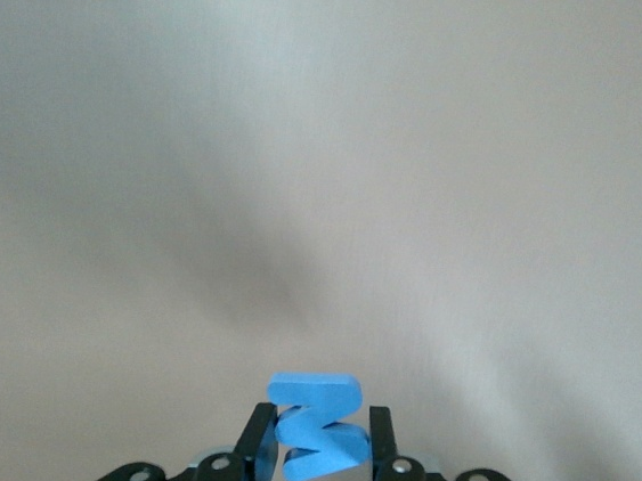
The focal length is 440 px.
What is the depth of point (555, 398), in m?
0.268
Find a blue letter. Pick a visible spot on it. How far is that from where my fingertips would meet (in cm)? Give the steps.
Where the fingertips would meet: at (322, 444), depth ≈ 16.4 cm
Blue letter: at (314, 426), depth ≈ 14.7 cm
Ahead = object depth - fingertip depth = 14.7 - 16.4 = -1.7 cm
Right of the fingertips ≈ -0.2 cm
Down from the fingertips ≈ -1.2 cm
Straight-line distance = √(ahead² + right² + down²) = √((-1.7)² + (-0.2)² + (-1.2)²) = 2.1 cm
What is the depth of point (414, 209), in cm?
25.2
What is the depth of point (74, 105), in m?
0.236
